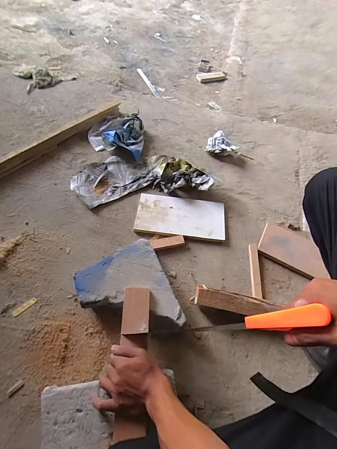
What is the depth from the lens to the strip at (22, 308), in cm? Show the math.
Opposite edges: (12, 315), (36, 298)
True size across the line of sight ~ 7.3 cm
Apparent size = sqrt((36 - 12)**2 + (315 - 298)**2) = 29 px
Focal length ~ 230 px
Depth = focal length * true size / apparent size = 230 * 7.3 / 29 = 57.9 cm
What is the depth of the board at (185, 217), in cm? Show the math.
Opposite edges: (136, 212), (225, 222)
True size across the line of sight ~ 27.5 cm
Apparent size = sqrt((225 - 136)**2 + (222 - 212)**2) = 90 px
Depth = focal length * true size / apparent size = 230 * 27.5 / 90 = 70.3 cm
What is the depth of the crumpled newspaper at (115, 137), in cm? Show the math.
Opposite edges: (87, 136), (144, 136)
True size across the line of sight ~ 21.2 cm
Apparent size = 144 - 87 = 57 px
Depth = focal length * true size / apparent size = 230 * 21.2 / 57 = 85.5 cm
